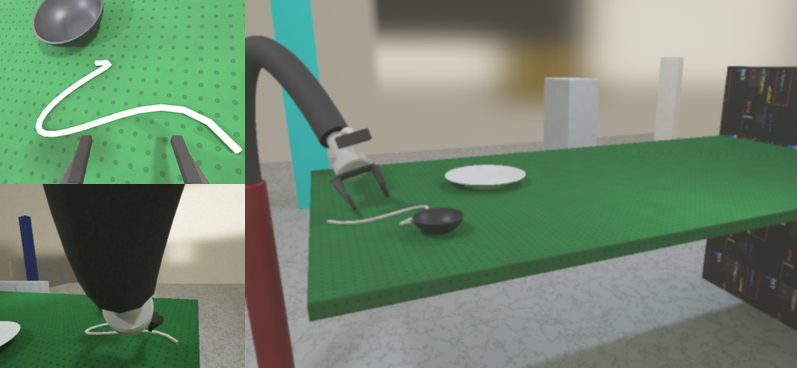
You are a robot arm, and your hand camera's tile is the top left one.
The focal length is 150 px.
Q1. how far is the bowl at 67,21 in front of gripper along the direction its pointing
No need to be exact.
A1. That'd be 16 cm.

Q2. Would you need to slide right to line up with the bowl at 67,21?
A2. no

